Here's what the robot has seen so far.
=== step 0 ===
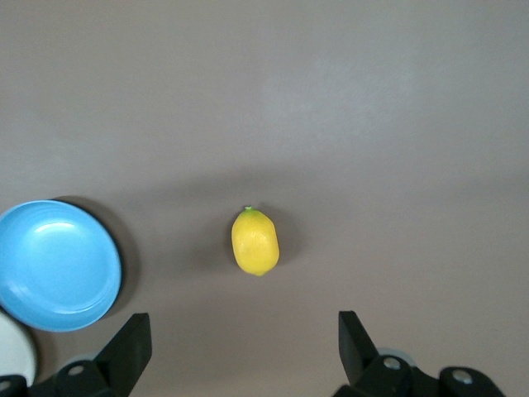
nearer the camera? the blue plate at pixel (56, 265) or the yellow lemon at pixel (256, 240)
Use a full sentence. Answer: Of the blue plate at pixel (56, 265) and the yellow lemon at pixel (256, 240), nearest the camera position is the yellow lemon.
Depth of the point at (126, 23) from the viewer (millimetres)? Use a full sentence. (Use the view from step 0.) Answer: The photo places the point at (126, 23) at a depth of 413 mm.
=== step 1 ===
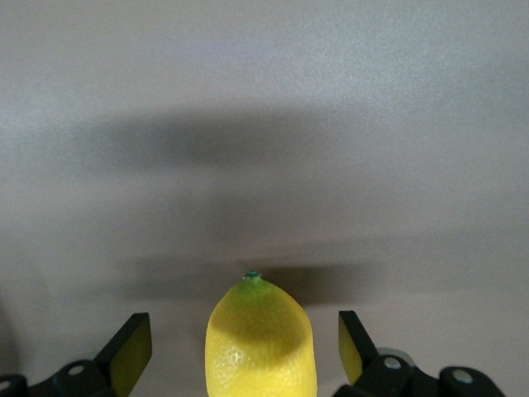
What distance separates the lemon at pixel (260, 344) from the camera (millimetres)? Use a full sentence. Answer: From the lens, the lemon at pixel (260, 344) is about 139 mm away.
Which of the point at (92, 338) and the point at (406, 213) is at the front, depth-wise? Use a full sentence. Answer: In this photo, of the point at (92, 338) and the point at (406, 213), the one closer to the camera is the point at (406, 213).
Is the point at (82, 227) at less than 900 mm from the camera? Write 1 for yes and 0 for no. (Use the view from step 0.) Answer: 1
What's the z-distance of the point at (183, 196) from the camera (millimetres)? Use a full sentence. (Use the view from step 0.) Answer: The camera is separated from the point at (183, 196) by 449 mm.
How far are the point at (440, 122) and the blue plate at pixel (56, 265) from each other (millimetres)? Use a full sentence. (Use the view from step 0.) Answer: The 3D distance between the point at (440, 122) and the blue plate at pixel (56, 265) comes to 571 mm.
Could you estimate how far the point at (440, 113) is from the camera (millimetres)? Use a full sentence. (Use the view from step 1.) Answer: The camera is separated from the point at (440, 113) by 160 mm.
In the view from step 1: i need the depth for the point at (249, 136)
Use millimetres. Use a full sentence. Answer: The camera sees the point at (249, 136) at a depth of 171 mm.
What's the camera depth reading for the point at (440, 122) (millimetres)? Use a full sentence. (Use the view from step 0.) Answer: The distance from the camera to the point at (440, 122) comes out to 413 mm.
